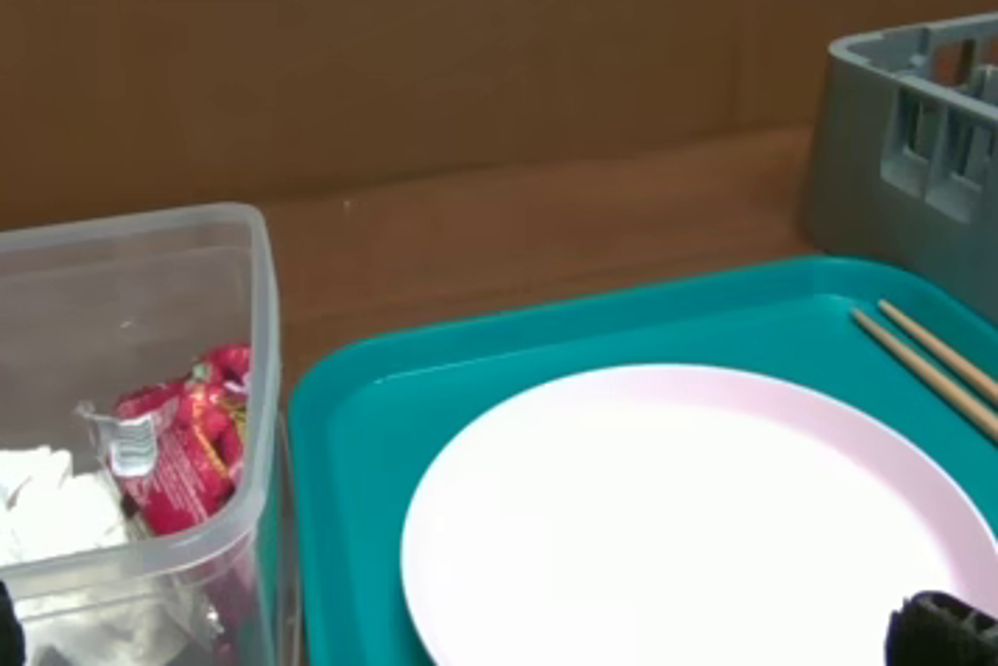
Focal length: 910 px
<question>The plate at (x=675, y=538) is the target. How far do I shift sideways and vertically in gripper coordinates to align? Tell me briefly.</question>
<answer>Shift 0.074 m to the right and 0.135 m down.</answer>
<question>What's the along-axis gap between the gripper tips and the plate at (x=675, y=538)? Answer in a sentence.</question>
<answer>Along the gripper's pointing direction, the plate at (x=675, y=538) lies ahead of the fingertips by 0.173 m.</answer>
